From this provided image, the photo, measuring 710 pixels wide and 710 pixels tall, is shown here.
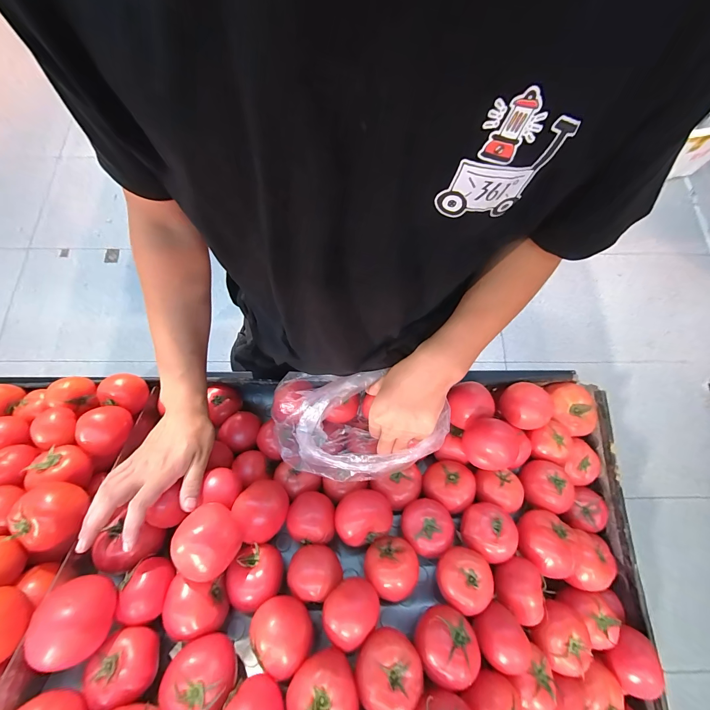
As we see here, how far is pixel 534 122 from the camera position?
0.18 m

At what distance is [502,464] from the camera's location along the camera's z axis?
1.415 feet

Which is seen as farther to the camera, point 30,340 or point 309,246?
point 30,340

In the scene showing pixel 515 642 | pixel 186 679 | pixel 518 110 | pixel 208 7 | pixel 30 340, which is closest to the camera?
pixel 208 7

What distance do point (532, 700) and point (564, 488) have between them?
23.6 centimetres

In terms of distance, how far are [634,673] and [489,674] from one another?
0.23 m

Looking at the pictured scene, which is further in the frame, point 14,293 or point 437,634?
point 14,293

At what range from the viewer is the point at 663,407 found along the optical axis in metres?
1.49

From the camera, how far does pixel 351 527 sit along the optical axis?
15.72 inches

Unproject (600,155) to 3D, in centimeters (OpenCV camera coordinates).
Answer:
(17.1, -13.9, 22.2)

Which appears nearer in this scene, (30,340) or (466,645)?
(466,645)

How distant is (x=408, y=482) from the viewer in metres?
0.45

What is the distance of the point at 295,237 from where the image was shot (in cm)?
24.4

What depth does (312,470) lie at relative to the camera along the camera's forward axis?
0.43 m

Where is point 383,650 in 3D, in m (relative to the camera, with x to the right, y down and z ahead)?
(0.029, 0.301, 0.324)

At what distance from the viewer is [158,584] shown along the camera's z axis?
35.9 centimetres

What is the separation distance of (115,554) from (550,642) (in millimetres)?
523

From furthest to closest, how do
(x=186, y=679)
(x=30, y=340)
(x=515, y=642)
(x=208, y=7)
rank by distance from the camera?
(x=30, y=340)
(x=515, y=642)
(x=186, y=679)
(x=208, y=7)

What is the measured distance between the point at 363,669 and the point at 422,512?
168mm

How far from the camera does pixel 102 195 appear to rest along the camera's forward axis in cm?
162.3

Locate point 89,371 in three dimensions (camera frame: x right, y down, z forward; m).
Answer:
(-1.197, 0.075, 1.438)

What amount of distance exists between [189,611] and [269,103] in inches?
18.09

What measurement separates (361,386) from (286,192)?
0.29 metres
